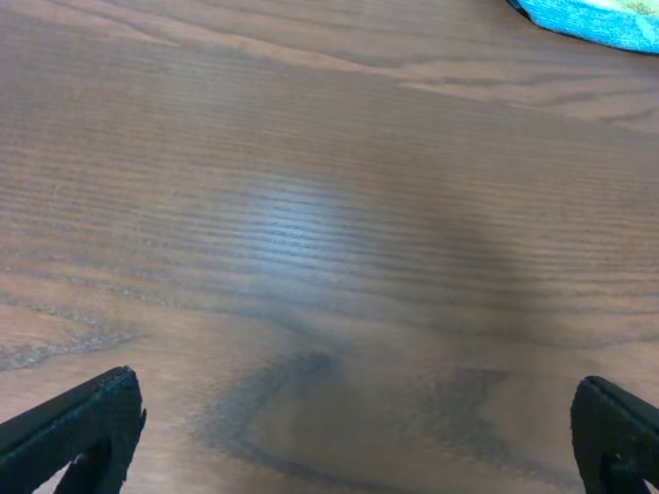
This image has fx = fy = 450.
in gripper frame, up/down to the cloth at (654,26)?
Up: 83 mm
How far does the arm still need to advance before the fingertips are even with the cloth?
317 mm
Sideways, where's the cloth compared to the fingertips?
Right: 235 mm
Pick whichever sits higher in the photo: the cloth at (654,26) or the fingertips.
The cloth at (654,26)
